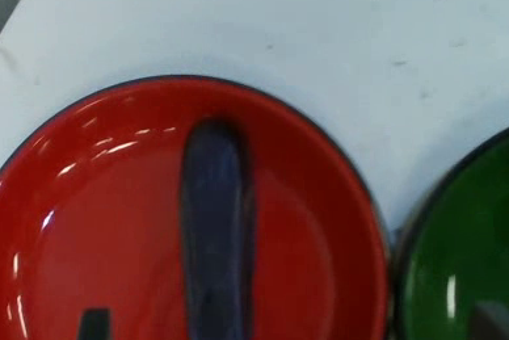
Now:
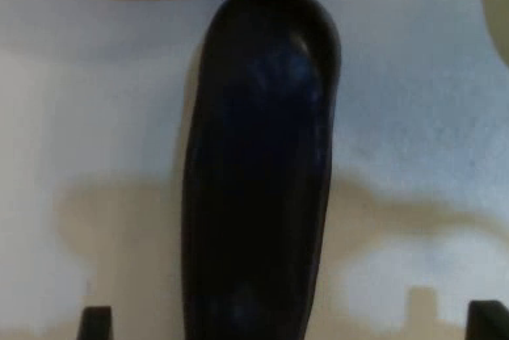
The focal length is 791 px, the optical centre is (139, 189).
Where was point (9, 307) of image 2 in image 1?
out of view
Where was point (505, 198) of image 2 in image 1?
out of view
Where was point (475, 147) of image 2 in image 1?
out of view
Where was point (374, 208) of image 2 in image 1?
out of view
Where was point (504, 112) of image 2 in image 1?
out of view
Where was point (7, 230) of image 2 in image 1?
out of view
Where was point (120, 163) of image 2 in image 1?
out of view
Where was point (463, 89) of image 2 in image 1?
out of view
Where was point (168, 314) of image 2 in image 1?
out of view
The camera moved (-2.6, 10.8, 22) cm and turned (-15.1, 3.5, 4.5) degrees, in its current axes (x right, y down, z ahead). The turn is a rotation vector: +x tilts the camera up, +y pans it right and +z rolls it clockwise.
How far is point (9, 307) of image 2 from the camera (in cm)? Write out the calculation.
Match in image 1: out of view, so can't triangulate
Depth ≈ 25.5 cm
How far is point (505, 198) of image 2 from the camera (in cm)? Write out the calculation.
Match in image 1: out of view, so can't triangulate
Depth ≈ 22.2 cm
